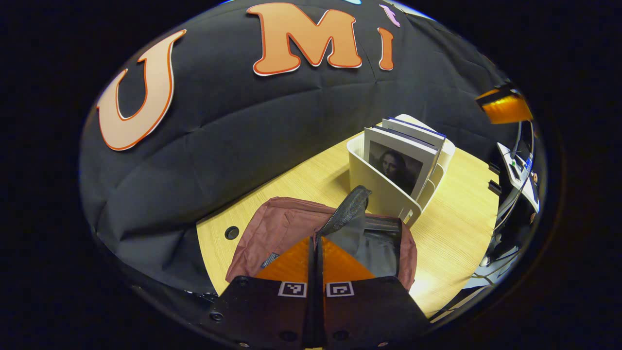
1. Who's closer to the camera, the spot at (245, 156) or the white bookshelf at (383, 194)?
white bookshelf at (383, 194)
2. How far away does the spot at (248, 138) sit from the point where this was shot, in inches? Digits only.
14.4
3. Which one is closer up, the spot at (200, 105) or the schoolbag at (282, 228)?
spot at (200, 105)
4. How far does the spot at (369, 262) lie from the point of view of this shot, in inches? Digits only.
10.3
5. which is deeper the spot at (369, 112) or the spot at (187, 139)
spot at (369, 112)
